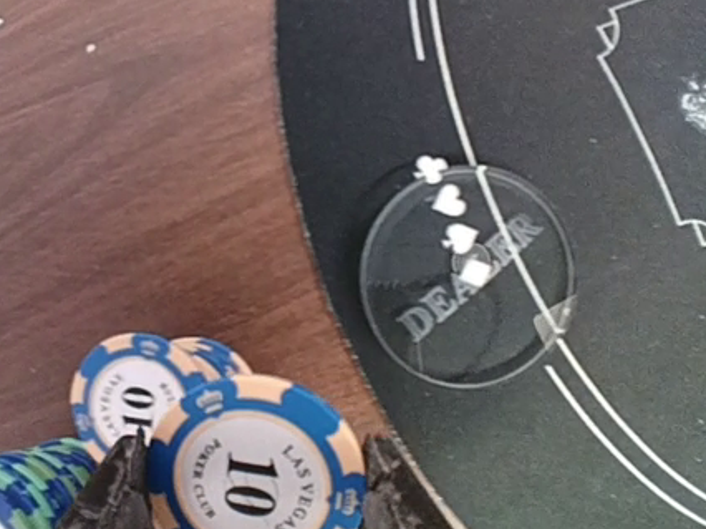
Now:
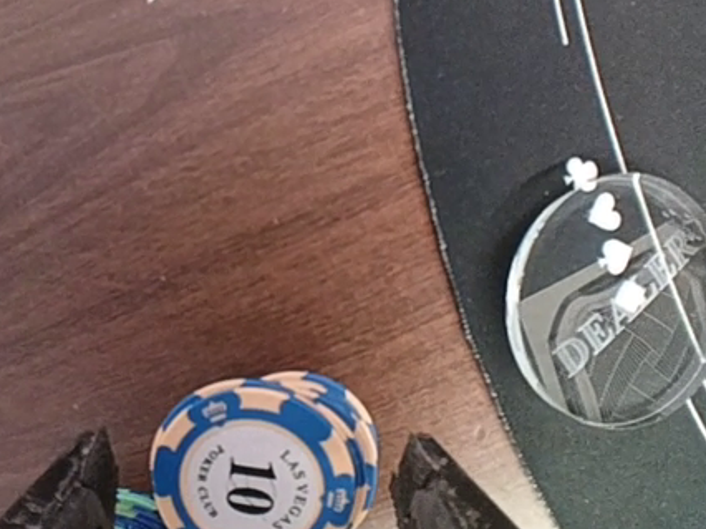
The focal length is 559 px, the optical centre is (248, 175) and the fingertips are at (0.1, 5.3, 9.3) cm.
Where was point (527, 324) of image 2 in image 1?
[375, 296]
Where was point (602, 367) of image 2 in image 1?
[447, 333]
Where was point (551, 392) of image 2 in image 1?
[400, 355]
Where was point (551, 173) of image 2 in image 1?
[402, 169]
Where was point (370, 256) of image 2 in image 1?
[251, 244]
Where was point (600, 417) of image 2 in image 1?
[449, 377]
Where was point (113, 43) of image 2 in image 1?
[62, 86]
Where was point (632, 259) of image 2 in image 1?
[477, 240]
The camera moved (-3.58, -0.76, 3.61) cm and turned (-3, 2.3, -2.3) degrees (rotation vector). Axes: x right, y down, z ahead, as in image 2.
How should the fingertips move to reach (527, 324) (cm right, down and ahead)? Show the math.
In image 1: (375, 296)
Lens distortion: too large to triangulate
Estimated depth ≈ 11.2 cm
Right of the camera ≈ 6.3 cm
Down from the camera ≈ 3.3 cm
Offset = (right, down, depth) − fingertips = (6.3, 3.3, 11.2) − (0.1, 5.3, 9.3) = (6.2, -2.0, 1.9) cm
If I closed now, would that point be between the fingertips? no
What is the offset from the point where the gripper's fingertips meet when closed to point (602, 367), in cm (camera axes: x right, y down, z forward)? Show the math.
In image 1: (447, 333)
Lens distortion: too large to triangulate
Estimated depth ≈ 10.7 cm
Right of the camera ≈ 8.2 cm
Down from the camera ≈ 4.5 cm
Offset = (right, down, depth) − fingertips = (8.2, 4.5, 10.7) − (0.1, 5.3, 9.3) = (8.1, -0.8, 1.4) cm
If I closed now, would that point be between the fingertips? no
